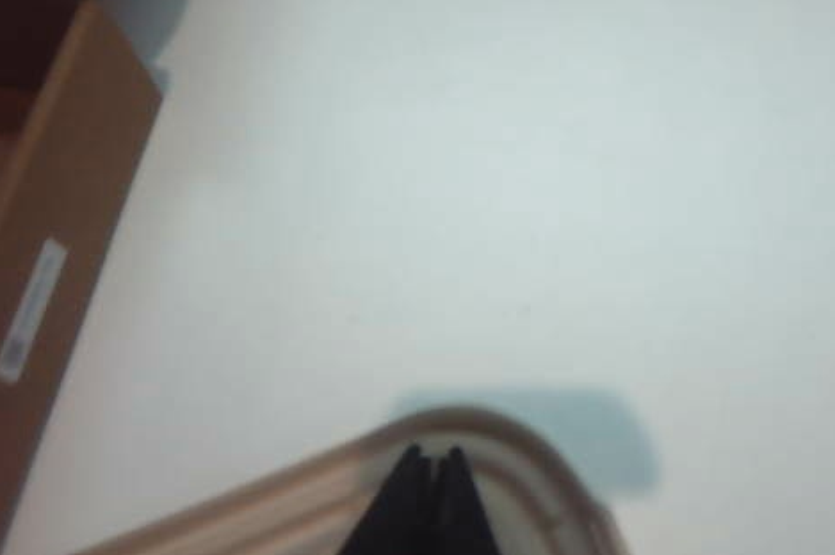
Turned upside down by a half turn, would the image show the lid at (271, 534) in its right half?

Yes

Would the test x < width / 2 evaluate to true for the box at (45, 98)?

Yes

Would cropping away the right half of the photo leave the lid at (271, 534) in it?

Yes

